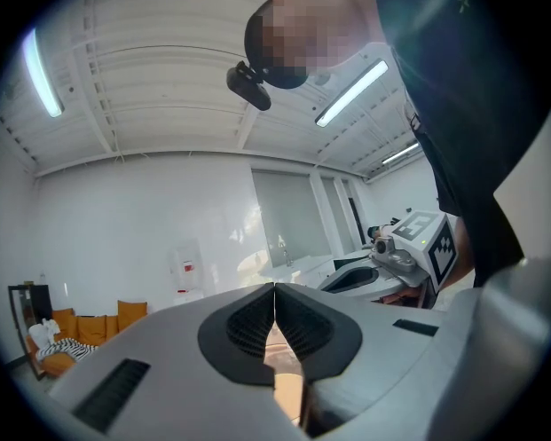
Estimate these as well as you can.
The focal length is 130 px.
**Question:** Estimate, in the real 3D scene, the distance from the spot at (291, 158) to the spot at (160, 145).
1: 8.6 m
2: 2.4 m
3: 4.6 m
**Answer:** 2

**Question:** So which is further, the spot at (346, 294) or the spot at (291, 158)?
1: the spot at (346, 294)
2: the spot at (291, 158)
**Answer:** 2

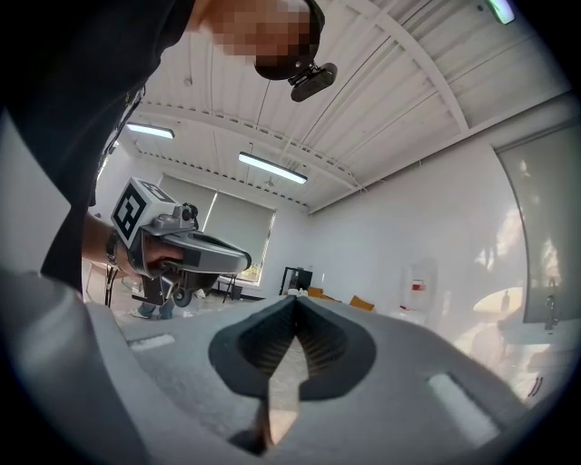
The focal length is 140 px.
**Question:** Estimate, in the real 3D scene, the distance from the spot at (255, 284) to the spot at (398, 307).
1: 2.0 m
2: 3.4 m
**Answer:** 2

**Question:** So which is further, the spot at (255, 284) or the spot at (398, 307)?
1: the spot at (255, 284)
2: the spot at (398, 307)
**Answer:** 1

